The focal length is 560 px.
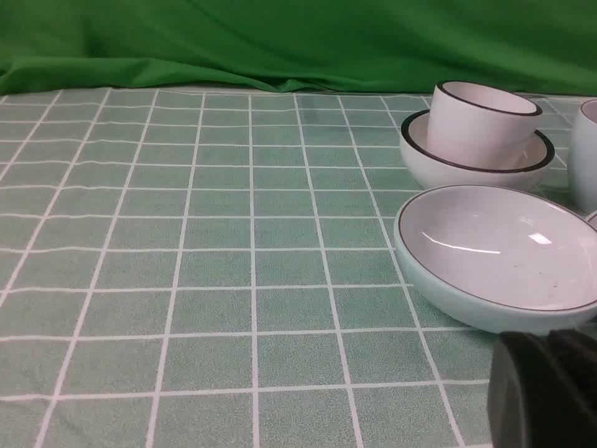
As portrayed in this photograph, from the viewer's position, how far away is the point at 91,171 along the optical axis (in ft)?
1.463

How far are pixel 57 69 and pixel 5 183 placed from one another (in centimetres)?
18.2

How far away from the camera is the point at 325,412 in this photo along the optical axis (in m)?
0.268

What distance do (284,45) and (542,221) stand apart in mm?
349

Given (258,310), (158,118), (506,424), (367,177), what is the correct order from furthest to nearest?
(158,118)
(367,177)
(258,310)
(506,424)

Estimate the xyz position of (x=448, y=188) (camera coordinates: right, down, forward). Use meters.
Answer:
(0.101, -0.024, 0.374)

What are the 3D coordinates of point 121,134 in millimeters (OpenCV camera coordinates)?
(-155, -79, 503)

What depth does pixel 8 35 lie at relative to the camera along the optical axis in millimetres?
571

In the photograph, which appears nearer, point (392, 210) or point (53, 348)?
point (53, 348)

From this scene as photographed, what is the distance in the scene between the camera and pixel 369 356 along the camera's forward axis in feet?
0.985

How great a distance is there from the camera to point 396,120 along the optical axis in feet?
1.849

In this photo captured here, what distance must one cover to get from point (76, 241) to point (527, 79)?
0.516 metres

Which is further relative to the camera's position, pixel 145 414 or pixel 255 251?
pixel 255 251

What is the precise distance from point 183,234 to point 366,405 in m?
0.176

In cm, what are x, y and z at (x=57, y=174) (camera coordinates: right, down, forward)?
(-18.4, -3.8, 43.9)

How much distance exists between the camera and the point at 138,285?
13.28 inches

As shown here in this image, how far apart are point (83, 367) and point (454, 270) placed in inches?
9.02

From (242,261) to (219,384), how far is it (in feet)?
0.325

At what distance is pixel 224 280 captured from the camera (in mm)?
346

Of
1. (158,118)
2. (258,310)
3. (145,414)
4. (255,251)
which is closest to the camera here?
(145,414)

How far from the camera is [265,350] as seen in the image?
0.982 ft

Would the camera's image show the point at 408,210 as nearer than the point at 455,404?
No

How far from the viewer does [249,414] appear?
0.266 metres
